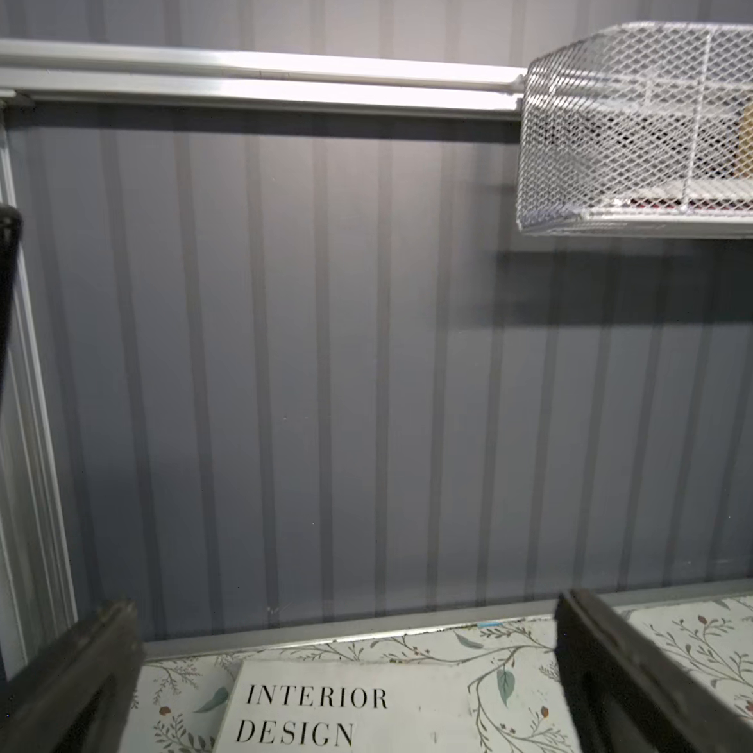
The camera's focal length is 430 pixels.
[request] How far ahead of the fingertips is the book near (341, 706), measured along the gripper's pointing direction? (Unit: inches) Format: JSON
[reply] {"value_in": 4.0}
